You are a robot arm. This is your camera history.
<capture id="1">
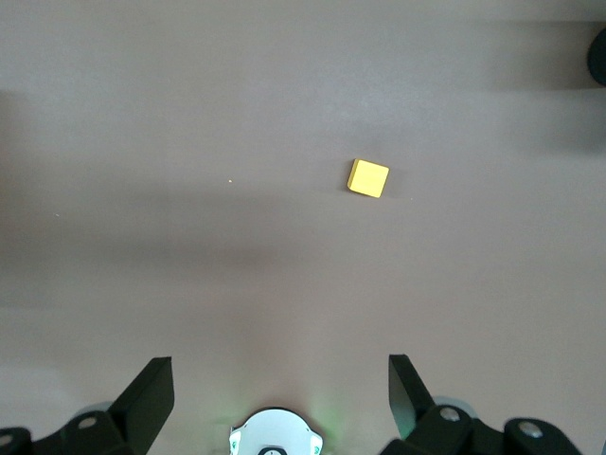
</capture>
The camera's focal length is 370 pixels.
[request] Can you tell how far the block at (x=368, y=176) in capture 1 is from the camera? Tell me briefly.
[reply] The camera is 0.577 metres from the block at (x=368, y=176) in capture 1.
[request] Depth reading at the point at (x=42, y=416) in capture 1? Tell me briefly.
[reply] Depth: 0.747 metres.
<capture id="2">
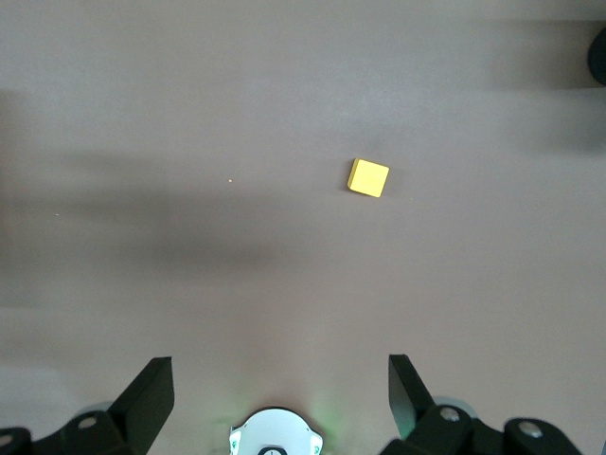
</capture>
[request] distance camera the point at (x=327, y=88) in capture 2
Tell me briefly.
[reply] About 0.592 metres from the camera.
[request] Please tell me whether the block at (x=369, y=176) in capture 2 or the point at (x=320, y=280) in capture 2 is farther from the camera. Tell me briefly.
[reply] I think the point at (x=320, y=280) in capture 2.
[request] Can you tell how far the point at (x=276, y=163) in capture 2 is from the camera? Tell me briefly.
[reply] Looks like 0.621 metres.
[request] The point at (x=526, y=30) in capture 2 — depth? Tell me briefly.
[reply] About 0.567 metres from the camera.
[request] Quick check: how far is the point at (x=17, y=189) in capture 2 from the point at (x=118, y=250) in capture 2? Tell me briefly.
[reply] Roughly 0.201 metres.
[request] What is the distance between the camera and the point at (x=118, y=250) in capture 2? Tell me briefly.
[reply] It's 0.661 metres away.
